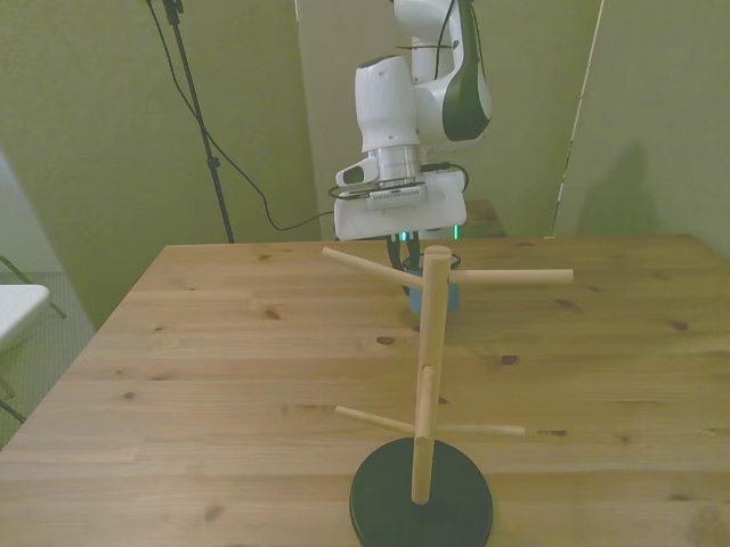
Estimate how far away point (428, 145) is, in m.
0.716
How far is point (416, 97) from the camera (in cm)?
68.1
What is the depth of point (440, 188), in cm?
65.8
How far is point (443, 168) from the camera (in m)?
0.665
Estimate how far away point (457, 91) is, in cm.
64.2
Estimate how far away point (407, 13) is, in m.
0.754
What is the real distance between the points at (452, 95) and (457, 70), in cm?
5.5
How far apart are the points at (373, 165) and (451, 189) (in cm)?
11.9
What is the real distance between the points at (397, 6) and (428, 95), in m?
0.217
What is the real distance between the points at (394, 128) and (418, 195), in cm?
10.3
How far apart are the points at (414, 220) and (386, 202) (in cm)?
5.1
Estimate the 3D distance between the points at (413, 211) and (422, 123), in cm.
13.7
